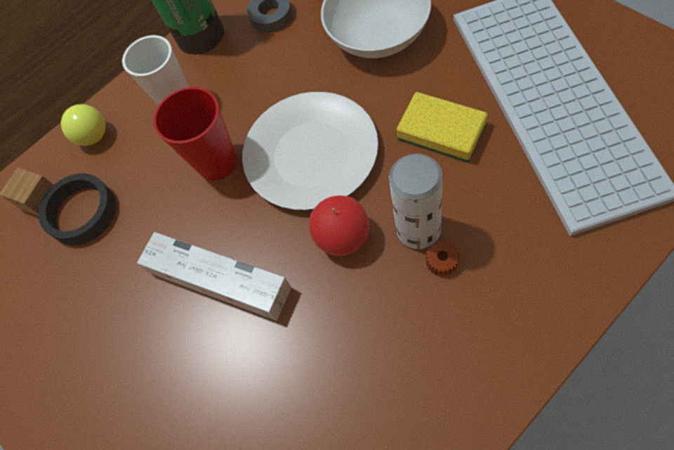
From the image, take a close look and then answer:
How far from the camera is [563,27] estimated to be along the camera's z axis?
2.494 feet

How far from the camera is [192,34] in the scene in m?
0.826

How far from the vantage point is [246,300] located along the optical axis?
0.644 m

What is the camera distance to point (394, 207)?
60.9 centimetres

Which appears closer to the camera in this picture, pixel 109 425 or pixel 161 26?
pixel 109 425

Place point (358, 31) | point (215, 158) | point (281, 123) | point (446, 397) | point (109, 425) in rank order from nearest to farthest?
point (446, 397), point (109, 425), point (215, 158), point (281, 123), point (358, 31)

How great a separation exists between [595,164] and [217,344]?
0.490 m

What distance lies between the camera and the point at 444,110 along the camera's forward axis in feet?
2.370

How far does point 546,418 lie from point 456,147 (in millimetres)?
903

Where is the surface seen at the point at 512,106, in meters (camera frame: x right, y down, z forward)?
(0.222, -0.150, 0.724)

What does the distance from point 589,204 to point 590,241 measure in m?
0.042

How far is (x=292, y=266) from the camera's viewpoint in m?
0.692

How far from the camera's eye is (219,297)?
0.672 metres

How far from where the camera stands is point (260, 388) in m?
0.635

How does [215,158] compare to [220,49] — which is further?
[220,49]

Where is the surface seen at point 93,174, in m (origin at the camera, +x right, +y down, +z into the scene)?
(-0.340, -0.070, 0.796)

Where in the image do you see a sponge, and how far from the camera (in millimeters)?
[441,126], 713 millimeters

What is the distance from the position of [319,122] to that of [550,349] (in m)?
0.404
